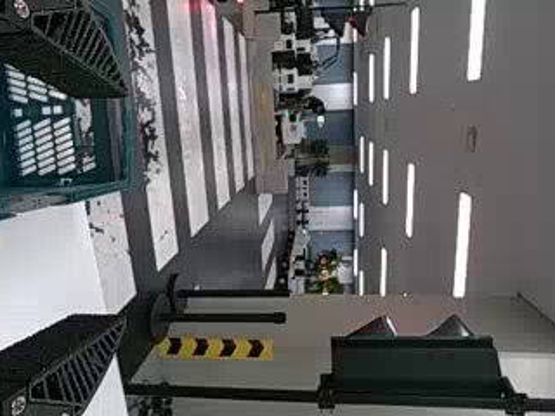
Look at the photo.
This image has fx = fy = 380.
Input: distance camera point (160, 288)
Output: 265.5 centimeters
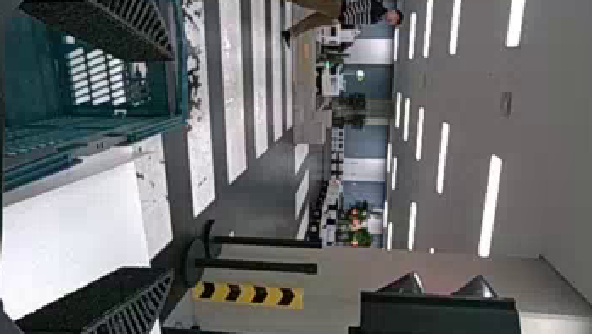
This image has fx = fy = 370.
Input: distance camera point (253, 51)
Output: 392.7 centimeters
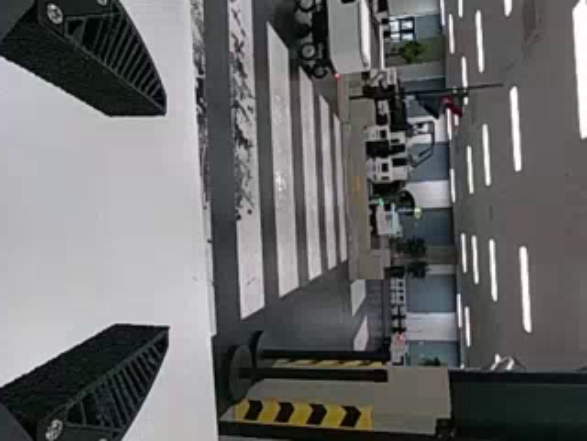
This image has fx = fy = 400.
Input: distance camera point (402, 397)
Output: 231.6 centimeters
